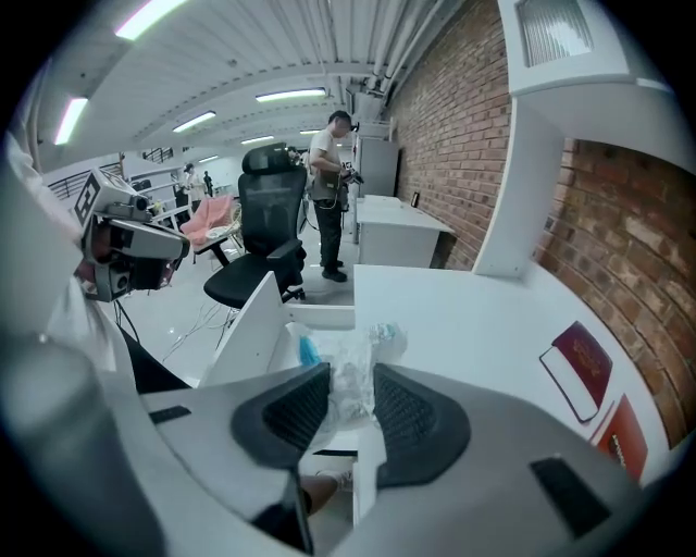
Q1. Can you measure the person @ (330, 184) to the drawer @ (309, 319)? [inches]
A1. Roughly 46.0in

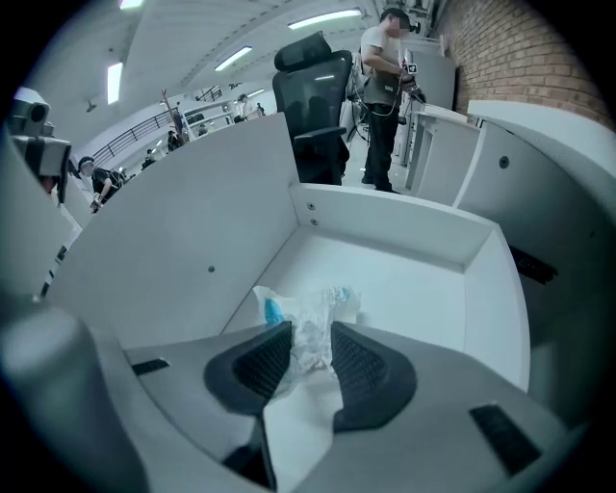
Q2. Can you measure the open white drawer @ (423, 290) to the surface at (186, 288)? [inches]
A2. Roughly 10.8in

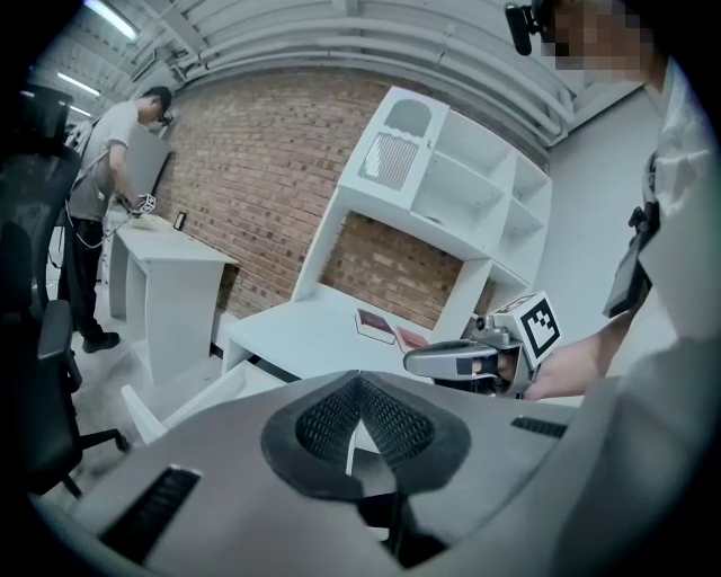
Q3. Can you measure the surface at (455, 223) to the surface at (232, 176)? [inches]
A3. Roughly 59.3in

